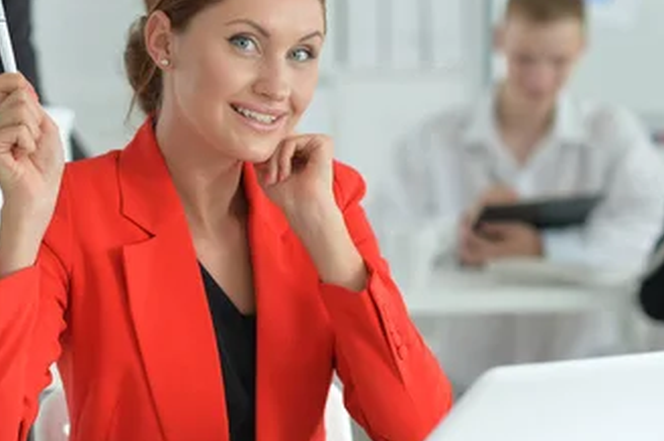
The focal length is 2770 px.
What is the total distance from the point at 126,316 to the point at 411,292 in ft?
10.0

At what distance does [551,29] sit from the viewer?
661 cm

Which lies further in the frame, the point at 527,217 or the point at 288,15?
the point at 527,217

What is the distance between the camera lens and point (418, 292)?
5.95m

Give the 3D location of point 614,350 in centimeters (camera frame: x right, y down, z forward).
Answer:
(65, 30, 641)

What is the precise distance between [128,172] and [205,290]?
6.2 inches

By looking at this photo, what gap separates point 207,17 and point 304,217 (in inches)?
10.0

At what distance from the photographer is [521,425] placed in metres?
2.13

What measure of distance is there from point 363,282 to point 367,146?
5613 mm

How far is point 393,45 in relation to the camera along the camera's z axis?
8209mm

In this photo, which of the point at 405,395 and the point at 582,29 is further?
the point at 582,29

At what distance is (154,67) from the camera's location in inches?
126

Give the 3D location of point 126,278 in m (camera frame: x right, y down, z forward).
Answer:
(-0.22, 0.06, 2.92)

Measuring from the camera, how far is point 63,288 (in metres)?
2.91

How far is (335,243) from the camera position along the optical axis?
2.89 metres

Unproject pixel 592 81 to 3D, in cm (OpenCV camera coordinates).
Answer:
(78, -42, 836)

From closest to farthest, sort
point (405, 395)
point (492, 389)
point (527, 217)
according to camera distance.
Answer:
point (492, 389)
point (405, 395)
point (527, 217)

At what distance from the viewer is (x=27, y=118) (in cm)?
260

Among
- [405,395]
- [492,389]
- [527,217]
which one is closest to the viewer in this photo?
[492,389]

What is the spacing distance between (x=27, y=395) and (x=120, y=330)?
0.21 meters

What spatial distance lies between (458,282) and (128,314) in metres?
3.35

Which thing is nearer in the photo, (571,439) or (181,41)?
(571,439)

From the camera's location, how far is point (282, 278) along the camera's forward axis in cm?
302
